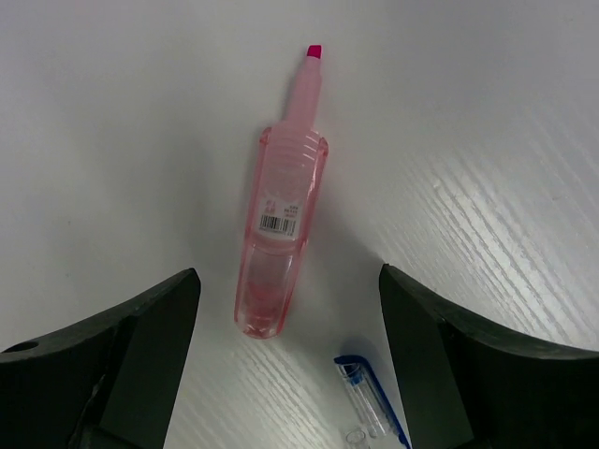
### i need the depth for the point at [287, 222]
(Unit: inches) Tell me briefly.
About 5.5 inches.

### Who's farther from the camera here, the point at [450, 309] or the point at [188, 198]? Answer in a sentence.
The point at [188, 198] is the farther one.

### From where this photo was taken, how far away is the point at [432, 359] in inches? Tell me briefly.
Depth: 3.5 inches.

